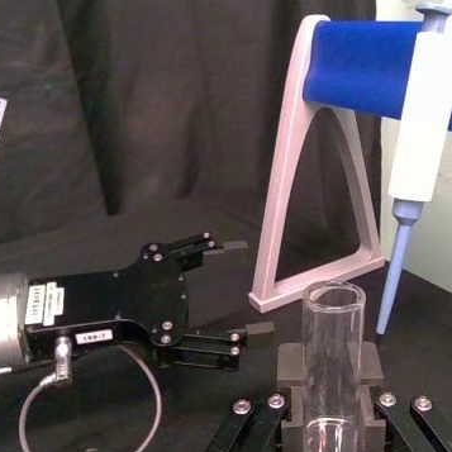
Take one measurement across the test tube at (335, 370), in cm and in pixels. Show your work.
Actual size ≈ 1.6 cm
Endpoints: (304, 370), (360, 370)
Size in pixels = 360 - 304 = 56 px
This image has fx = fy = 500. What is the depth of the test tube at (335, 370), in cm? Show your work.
Depth = focal length * actual size / size in pixels = 500 * 1.6 / 56 = 14.3 cm
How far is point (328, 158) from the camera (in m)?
0.913
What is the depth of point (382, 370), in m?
0.427
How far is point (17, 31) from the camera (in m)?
0.602
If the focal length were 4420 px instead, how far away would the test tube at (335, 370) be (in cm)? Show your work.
Depth = focal length * actual size / size in pixels = 4420 * 1.6 / 56 = 126.3 cm
